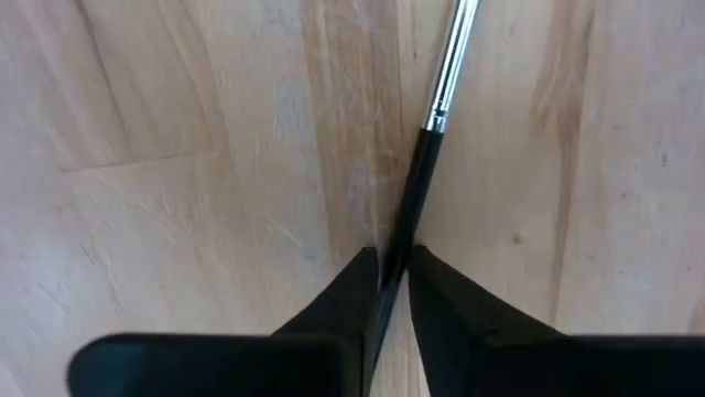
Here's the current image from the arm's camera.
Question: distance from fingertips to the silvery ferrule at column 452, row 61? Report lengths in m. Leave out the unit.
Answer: 0.059

